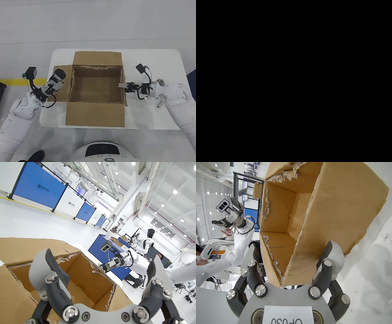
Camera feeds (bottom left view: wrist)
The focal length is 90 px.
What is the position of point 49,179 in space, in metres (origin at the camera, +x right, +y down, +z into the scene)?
(-1.384, -1.796, 2.824)

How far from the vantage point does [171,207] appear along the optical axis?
6.34m

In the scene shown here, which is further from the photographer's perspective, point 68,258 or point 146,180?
point 146,180

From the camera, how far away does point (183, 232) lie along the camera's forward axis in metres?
6.80

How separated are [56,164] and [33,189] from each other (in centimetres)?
579.7

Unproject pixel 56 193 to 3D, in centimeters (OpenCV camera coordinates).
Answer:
(-135.4, -163.1, 328.8)

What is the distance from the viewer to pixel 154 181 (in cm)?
561.4

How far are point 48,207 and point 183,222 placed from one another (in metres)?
8.74

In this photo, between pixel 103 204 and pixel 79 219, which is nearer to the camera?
pixel 79 219

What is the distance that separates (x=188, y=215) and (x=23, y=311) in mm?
8571

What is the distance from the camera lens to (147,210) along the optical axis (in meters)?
7.54

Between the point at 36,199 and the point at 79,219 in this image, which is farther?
the point at 79,219

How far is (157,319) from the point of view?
6.019ft

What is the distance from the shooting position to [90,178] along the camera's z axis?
6802 mm

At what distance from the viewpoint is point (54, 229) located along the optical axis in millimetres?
2519

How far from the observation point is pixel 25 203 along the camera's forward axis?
2725 millimetres

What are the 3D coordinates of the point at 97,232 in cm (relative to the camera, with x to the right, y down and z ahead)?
(-3.0, -64.8, 592.5)

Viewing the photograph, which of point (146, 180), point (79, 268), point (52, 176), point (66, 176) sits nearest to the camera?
point (79, 268)

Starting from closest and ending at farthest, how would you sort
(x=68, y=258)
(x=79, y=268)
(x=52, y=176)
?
(x=68, y=258) → (x=79, y=268) → (x=52, y=176)

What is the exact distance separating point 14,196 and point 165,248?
28.019ft

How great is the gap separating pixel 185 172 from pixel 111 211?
4.61 metres

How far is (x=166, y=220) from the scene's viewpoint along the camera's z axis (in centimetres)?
708.1

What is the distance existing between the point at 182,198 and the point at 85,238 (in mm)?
6199
